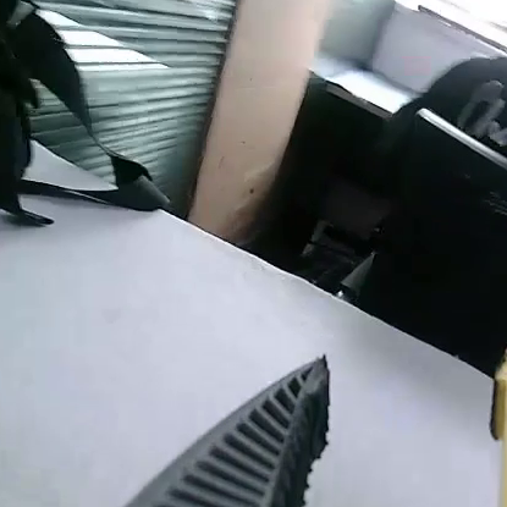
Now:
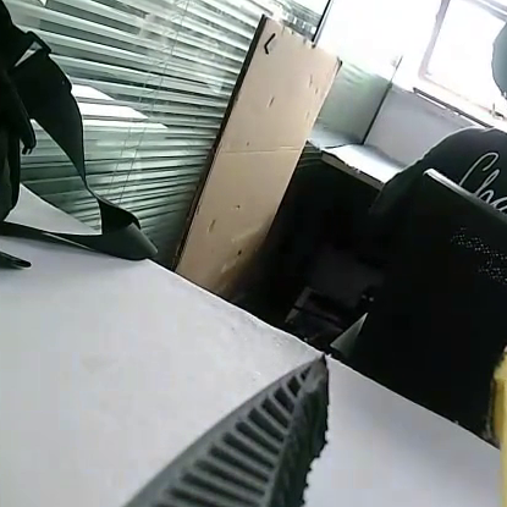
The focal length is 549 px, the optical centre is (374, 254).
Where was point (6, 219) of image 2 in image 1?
[24, 177]
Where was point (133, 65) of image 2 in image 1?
[127, 5]
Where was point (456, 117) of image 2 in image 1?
[463, 37]
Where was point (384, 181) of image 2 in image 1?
[391, 111]
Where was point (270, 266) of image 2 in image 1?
[281, 202]
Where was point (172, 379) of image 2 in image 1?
[191, 327]
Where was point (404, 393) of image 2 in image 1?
[414, 327]
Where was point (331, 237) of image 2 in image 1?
[340, 169]
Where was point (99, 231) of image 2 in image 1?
[113, 186]
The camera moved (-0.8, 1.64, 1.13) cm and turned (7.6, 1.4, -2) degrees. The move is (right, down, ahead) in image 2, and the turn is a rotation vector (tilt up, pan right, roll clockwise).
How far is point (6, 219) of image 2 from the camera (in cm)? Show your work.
In image 1: (24, 177)
Lens distortion: small
Without the rotation = (24, 177) rotated by (-7.6, -1.4, 2) degrees = (11, 237)
Disparity in y = 237 - 219 = 18 px
Pixels from centre = 237 - 254 = -17 px
Depth = (focal length · move down - pixels from centre · move ahead) / disparity = (549 · 1.64 - (-17) · 1.13) / 18 = (900.36 - (-19.21)) / 18 = 919.57 / 18 = 51.1 cm
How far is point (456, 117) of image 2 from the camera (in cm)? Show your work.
In image 1: (463, 37)
Lens distortion: small
Without the rotation = (463, 37) rotated by (-7.6, -1.4, 2) degrees = (452, 121)
Disparity in x = 452 - 456 = -4 px, too small to triangulate
Depth by eye ≈ 225.2 cm
